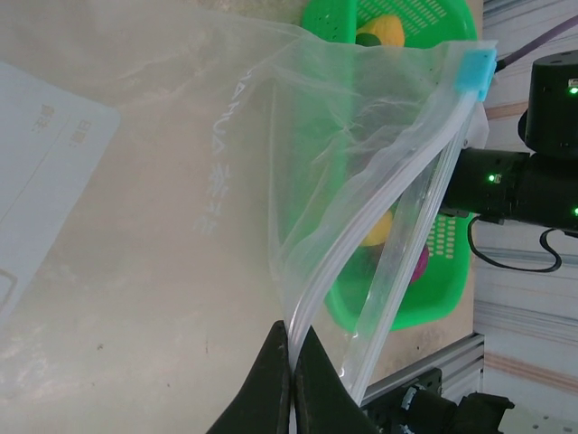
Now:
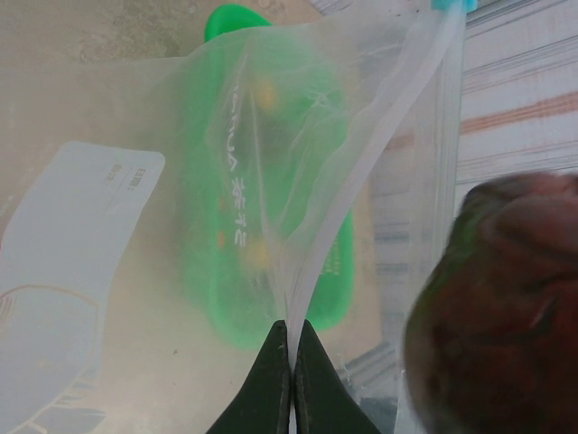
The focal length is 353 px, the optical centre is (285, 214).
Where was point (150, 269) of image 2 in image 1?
[255, 234]
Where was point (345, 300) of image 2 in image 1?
[459, 288]
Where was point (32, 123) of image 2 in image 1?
[148, 60]
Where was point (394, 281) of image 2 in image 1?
[493, 267]
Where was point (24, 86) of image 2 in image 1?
[141, 16]
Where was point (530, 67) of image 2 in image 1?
out of view
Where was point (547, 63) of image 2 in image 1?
out of view
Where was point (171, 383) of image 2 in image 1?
hidden
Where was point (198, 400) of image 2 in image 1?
hidden
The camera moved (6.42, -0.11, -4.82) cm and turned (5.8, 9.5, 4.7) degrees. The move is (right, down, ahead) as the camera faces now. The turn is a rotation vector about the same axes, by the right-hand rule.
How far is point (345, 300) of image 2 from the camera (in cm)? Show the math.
Match in image 1: (459, 288)
Lens distortion: small
With the camera's turn undone = (459, 288) rotated by (-5.8, -9.5, -4.7) degrees = (401, 308)
Parallax in x = 401 - 345 = 56 px
Pixels from centre = 401 - 285 = 116 px
Depth = (focal length * move right - pixels from centre * move ahead) / parallax = (353 * 6.42 - 116 * (-4.82)) / 56 = (2266.26 - (-559.12)) / 56 = 2825.38 / 56 = 50.5 cm
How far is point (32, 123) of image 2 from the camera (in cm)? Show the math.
Match in image 1: (148, 60)
Lens distortion: small
With the camera's turn undone = (148, 60) rotated by (-5.8, -9.5, -4.7) degrees = (71, 104)
Parallax in x = 71 - 32 = 39 px
Pixels from centre = 71 - 285 = -214 px
Depth = (focal length * move right - pixels from centre * move ahead) / parallax = (353 * 6.42 - (-214) * (-4.82)) / 39 = (2266.26 - 1031.48) / 39 = 1234.78 / 39 = 31.7 cm
